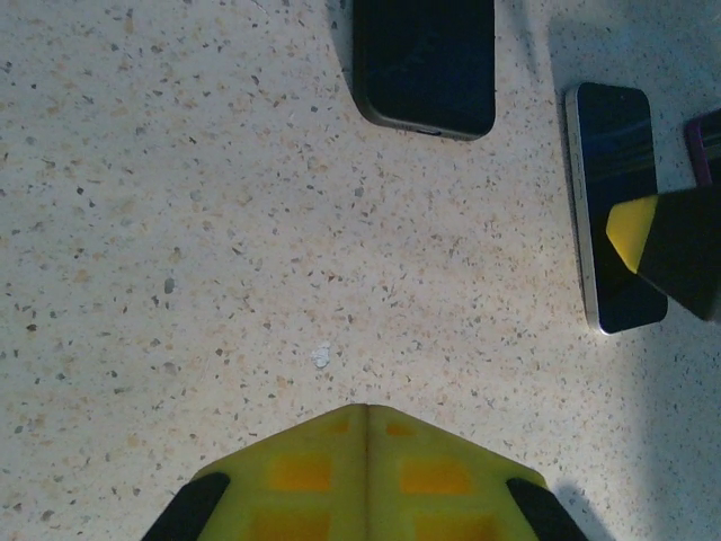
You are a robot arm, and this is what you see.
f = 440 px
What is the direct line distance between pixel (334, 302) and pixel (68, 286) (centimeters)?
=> 9.3 centimeters.
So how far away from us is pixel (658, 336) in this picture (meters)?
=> 0.283 meters.
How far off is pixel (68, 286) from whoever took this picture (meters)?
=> 0.140 meters.
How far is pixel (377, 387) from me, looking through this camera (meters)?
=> 0.188 meters.
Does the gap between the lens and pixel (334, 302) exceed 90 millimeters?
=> Yes.
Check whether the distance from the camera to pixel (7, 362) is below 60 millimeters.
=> No.
